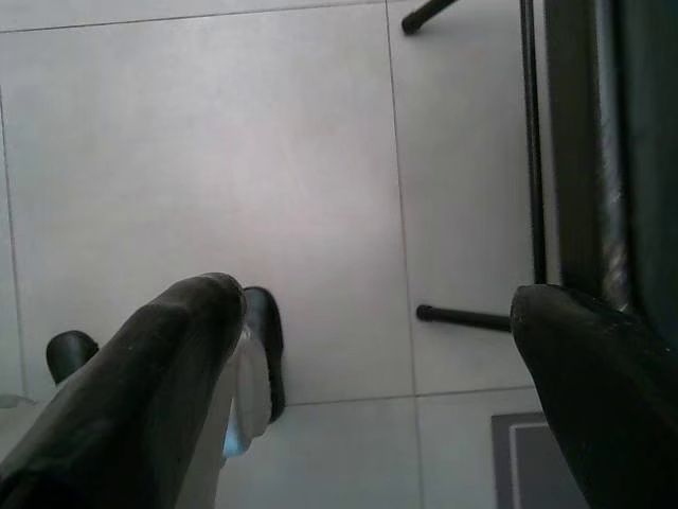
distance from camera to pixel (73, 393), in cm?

5.8 cm

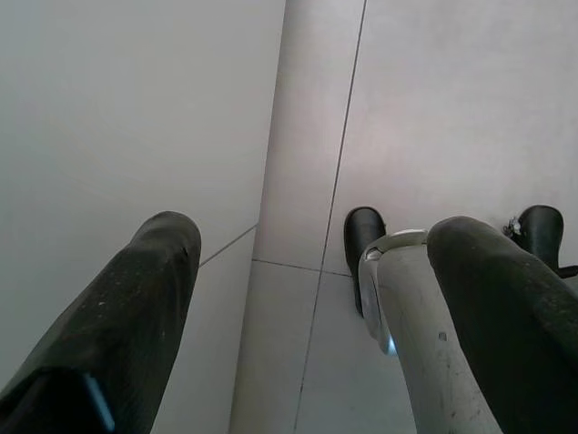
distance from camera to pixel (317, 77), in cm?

60.3 cm

